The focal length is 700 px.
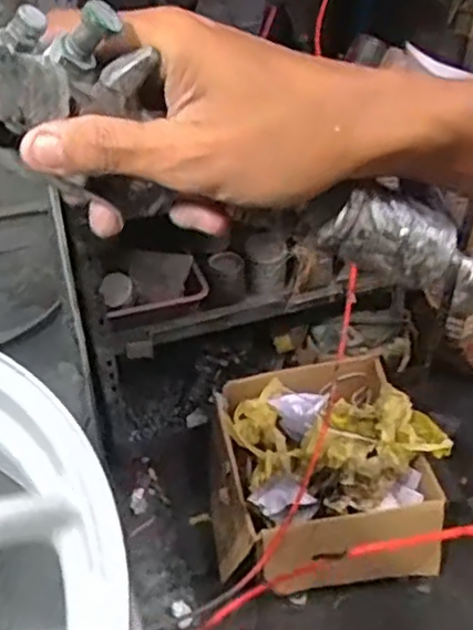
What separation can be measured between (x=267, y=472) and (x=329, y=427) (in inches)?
5.76

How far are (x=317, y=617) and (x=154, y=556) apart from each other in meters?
0.338

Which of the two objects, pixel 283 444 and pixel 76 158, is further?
pixel 283 444

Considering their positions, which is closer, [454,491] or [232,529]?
[232,529]

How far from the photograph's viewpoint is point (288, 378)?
149.3cm

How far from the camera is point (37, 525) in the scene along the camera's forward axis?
1.545ft

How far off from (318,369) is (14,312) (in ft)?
2.349

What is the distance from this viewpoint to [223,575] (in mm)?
1379

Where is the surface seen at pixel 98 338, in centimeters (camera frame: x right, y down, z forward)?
(-26.2, 4.3, 132.3)

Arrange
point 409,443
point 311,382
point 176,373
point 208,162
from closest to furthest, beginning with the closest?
point 208,162
point 409,443
point 311,382
point 176,373

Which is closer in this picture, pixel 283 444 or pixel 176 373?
pixel 283 444

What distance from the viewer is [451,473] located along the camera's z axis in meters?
1.617

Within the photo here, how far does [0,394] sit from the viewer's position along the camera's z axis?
52.5 cm

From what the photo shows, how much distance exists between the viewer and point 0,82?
0.249 metres

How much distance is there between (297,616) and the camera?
1379mm

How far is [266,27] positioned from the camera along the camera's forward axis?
5.598 ft

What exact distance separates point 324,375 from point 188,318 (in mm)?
353

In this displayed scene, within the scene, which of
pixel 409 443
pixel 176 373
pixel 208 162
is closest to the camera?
pixel 208 162

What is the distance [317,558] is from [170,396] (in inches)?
20.37

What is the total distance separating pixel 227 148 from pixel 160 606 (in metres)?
1.317

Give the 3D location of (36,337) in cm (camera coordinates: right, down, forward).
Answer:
(-48.4, 5.3, 168.3)

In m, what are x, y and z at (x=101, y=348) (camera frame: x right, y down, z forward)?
(-0.257, 0.062, 1.333)

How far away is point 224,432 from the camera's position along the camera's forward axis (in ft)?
4.819
